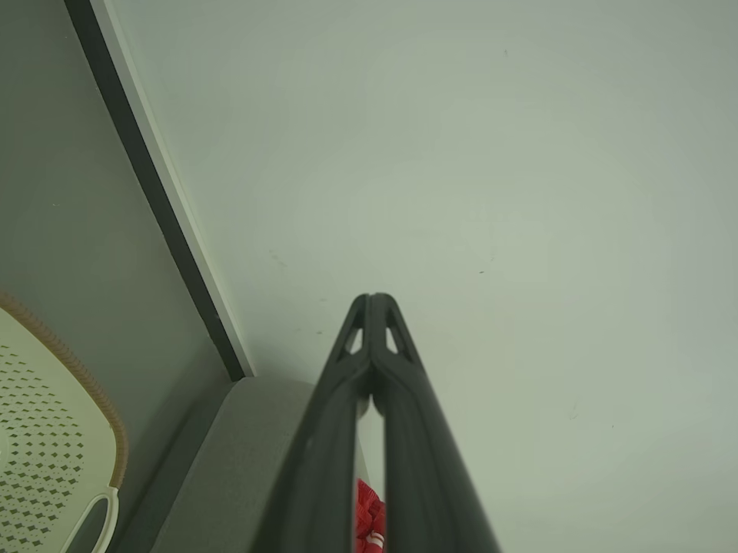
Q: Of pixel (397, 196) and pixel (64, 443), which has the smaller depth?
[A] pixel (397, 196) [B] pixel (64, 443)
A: [B] pixel (64, 443)
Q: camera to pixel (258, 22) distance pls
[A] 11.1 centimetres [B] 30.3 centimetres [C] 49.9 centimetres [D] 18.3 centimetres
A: [C] 49.9 centimetres
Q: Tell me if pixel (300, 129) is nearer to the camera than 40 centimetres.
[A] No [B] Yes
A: [A] No
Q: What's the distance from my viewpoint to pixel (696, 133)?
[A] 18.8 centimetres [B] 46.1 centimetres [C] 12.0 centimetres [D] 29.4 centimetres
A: [B] 46.1 centimetres
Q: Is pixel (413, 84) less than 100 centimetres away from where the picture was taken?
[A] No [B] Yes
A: [B] Yes
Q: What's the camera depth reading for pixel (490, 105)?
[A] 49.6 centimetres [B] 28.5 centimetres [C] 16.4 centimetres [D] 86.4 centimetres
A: [A] 49.6 centimetres
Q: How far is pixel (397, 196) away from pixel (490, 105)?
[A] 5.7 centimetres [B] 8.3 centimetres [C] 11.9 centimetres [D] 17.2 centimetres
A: [D] 17.2 centimetres
